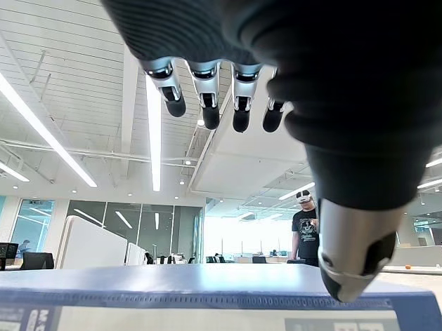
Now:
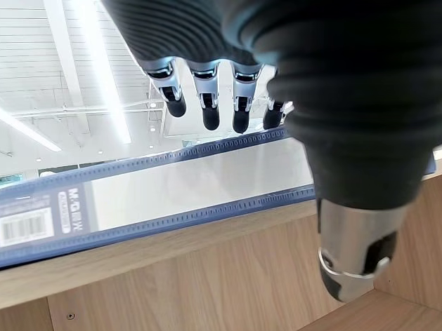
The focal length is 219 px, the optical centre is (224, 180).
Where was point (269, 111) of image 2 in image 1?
on the gripper
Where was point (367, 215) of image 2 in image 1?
on the gripper
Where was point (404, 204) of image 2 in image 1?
on the gripper
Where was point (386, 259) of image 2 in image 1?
on the gripper
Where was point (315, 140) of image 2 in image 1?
on the gripper
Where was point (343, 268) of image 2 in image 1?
on the gripper
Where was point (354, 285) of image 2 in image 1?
on the gripper
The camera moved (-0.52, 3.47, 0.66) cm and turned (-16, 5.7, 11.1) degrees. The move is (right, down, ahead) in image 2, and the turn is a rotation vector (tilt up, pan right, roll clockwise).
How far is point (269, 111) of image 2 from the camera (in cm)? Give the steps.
Match in image 1: it moves with the camera, so can't triangulate
Estimated depth: about 14.2 cm
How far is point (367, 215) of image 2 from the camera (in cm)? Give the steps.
Match in image 1: it moves with the camera, so can't triangulate
Estimated depth: about 6.6 cm
